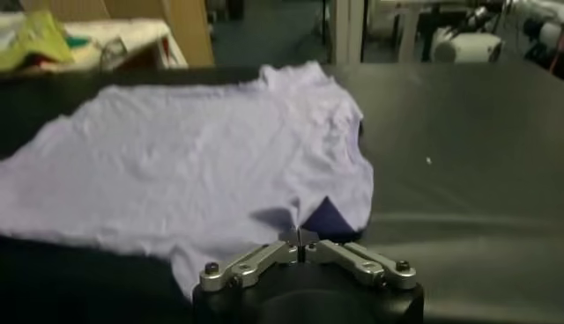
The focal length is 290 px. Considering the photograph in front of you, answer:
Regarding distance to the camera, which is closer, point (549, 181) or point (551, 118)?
point (549, 181)

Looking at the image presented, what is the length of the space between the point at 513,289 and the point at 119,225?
0.393m

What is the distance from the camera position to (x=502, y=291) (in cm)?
24.7

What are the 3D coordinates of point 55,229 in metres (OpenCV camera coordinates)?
(-0.257, 0.070, 0.323)

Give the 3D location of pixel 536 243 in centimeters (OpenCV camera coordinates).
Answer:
(24.6, 7.5, 28.0)

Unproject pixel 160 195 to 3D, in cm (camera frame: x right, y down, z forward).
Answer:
(-15.4, 3.6, 36.2)

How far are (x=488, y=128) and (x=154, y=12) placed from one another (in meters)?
2.344

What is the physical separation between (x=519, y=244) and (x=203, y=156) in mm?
387

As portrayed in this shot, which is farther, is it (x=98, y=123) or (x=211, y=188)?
(x=98, y=123)

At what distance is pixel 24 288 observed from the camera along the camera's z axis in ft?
0.947

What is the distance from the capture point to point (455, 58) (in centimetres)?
243.4

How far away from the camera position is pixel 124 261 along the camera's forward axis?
0.993 feet

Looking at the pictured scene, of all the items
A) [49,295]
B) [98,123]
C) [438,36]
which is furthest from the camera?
[438,36]

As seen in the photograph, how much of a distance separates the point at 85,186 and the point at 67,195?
0.075 feet

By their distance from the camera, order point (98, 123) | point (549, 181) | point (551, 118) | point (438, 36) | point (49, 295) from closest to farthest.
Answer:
point (49, 295), point (549, 181), point (551, 118), point (98, 123), point (438, 36)

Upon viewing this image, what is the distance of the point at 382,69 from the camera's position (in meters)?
0.639

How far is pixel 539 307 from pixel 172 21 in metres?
2.495

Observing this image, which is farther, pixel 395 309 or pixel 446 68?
pixel 446 68

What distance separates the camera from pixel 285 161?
40.1 centimetres

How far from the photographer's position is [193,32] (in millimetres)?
2555

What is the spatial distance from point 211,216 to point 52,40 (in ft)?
2.948

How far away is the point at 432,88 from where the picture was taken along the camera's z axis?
554 mm

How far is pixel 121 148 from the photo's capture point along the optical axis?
0.453 metres
